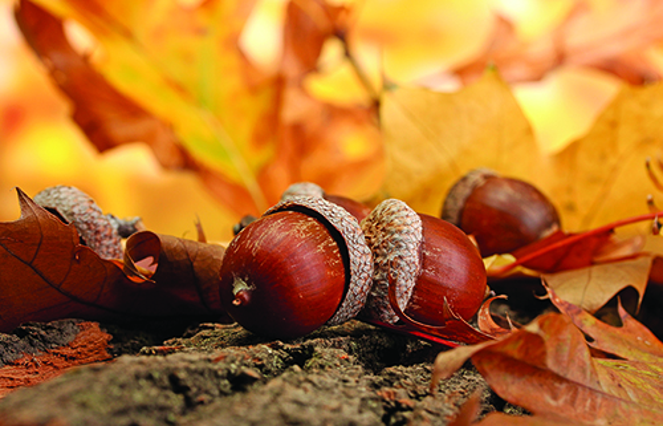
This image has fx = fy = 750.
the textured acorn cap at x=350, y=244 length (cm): 1.8
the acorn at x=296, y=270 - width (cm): 1.9
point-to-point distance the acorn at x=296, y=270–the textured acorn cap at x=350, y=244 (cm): 1.1
